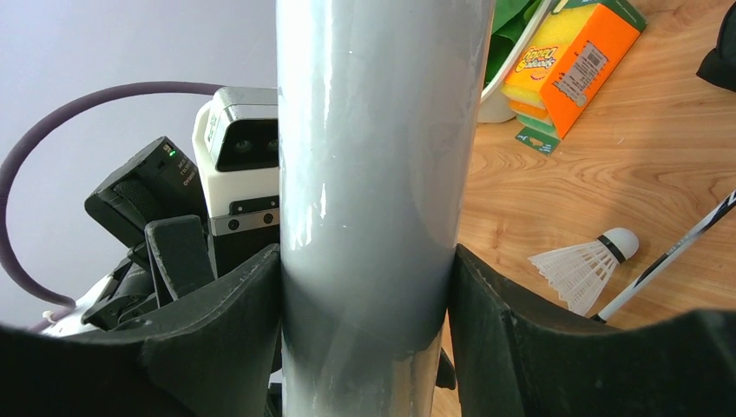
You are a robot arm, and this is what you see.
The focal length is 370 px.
- If you cut the picture in two and binned the half without the feathery white shuttlecock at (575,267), which half, right or left, did you bin?
- Left
- If I tell you to grab whichever is farther left in the image, which do you take, the feathery white shuttlecock or the tube?
- The tube
- With fake shallow focus locked on the nearest part of the scene, which of the tube or the feathery white shuttlecock would look softer?
- The feathery white shuttlecock
- In standard image coordinates, where y grows downward, which of the feathery white shuttlecock or the tube has the smaller y value?
- The tube
- In a depth map coloured red for near and blue for far, would the feathery white shuttlecock be bluer than the tube?
- Yes
